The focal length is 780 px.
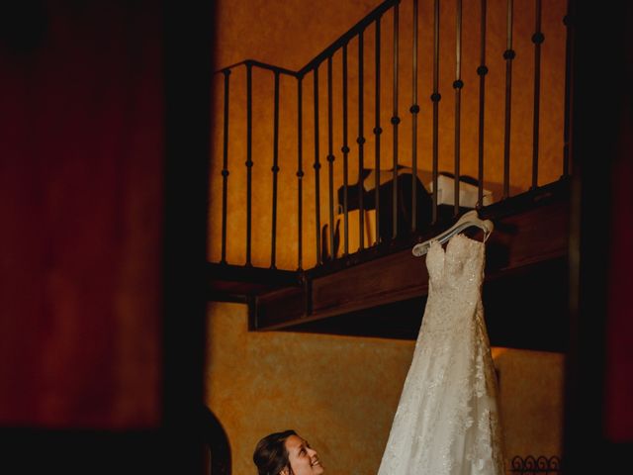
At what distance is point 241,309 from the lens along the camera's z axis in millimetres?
5008

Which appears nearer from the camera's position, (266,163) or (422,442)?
(422,442)

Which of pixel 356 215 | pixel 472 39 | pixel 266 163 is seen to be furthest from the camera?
pixel 472 39

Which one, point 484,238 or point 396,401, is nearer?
point 484,238

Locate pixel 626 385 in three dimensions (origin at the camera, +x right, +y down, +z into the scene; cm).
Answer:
(34, 16, 87)

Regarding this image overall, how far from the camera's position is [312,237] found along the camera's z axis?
5301mm

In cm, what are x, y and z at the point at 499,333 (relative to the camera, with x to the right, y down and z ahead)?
(107, 56, 456)

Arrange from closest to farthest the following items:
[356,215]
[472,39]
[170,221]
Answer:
[170,221], [356,215], [472,39]

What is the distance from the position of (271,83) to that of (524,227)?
307 centimetres

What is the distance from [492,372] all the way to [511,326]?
5.21ft

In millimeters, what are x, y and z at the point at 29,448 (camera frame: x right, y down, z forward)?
(-269, 198, 733)

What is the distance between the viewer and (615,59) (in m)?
0.90

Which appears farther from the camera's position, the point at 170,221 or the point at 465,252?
the point at 465,252

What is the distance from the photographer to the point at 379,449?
5297 mm

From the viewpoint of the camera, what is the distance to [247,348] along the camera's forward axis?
4977mm

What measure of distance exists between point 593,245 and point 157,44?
0.52m

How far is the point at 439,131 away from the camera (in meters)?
6.03

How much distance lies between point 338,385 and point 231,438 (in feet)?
2.69

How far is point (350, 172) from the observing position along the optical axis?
5.58m

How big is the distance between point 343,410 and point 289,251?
3.65 ft

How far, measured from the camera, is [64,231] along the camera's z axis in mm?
754

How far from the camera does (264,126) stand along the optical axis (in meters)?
5.28

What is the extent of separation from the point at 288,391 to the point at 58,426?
4387mm
